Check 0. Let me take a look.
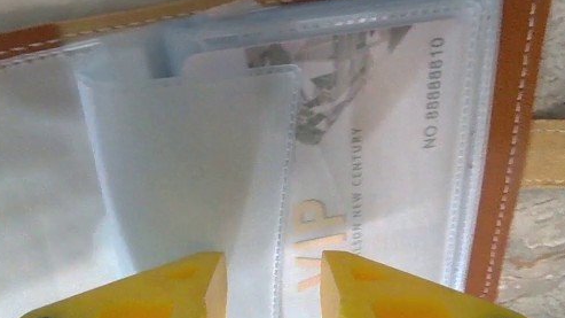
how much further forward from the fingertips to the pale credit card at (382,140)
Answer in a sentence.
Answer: The forward distance from the fingertips along the tool axis to the pale credit card at (382,140) is 20 mm.
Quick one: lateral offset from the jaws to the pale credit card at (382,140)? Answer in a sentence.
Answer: Compared with the fingertips, the pale credit card at (382,140) sits off to the side by 24 mm to the right.
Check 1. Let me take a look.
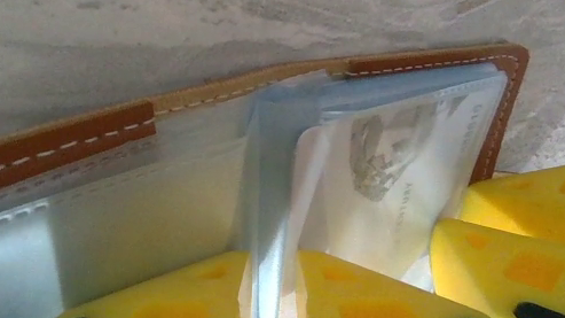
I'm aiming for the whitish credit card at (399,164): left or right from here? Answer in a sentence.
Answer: With respect to the fingers, the whitish credit card at (399,164) is located on the right.
